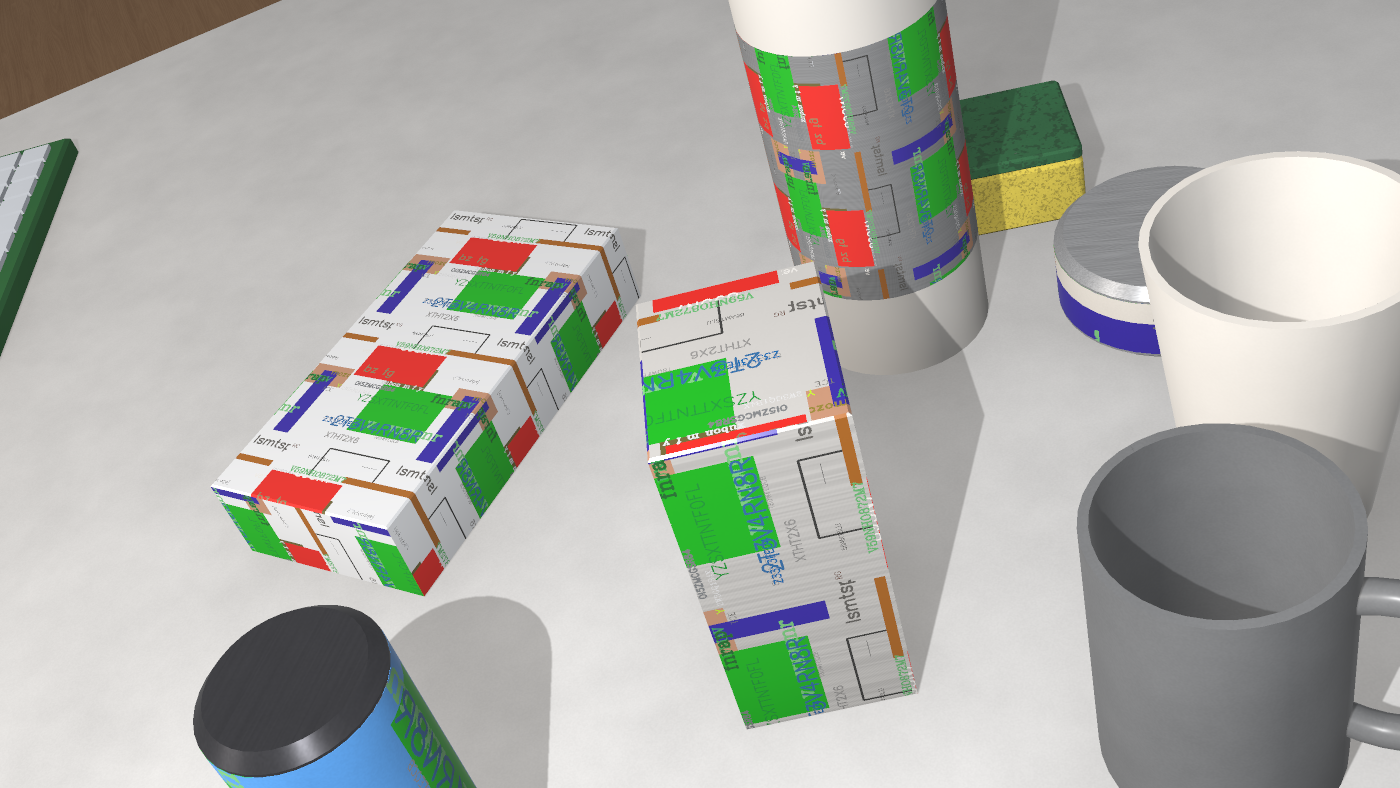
**Question:** What's the distance to the box seen at (771, 495) from the camera position?
**Answer:** Close to 42.9cm.

**Question:** What's the z-distance of the point at (342, 662) from the camera?
**Answer:** About 38.2cm from the camera.

**Question:** Taking the cup seen at (1283, 269) as the reference, how far behind it is the point at (1390, 161) in depth?
**Answer:** Around 13.6cm deeper.

